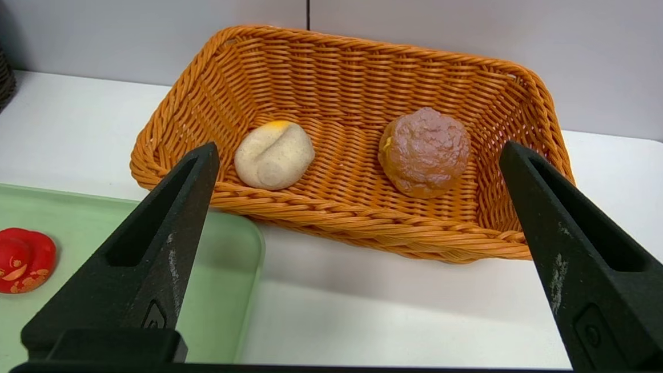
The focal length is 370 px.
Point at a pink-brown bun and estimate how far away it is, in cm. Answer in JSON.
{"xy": [425, 152], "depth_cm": 28.8}
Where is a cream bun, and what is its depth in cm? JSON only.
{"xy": [274, 154], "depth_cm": 30.0}
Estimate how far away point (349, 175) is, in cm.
34.0
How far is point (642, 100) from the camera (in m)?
0.368
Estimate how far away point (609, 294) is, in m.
0.073
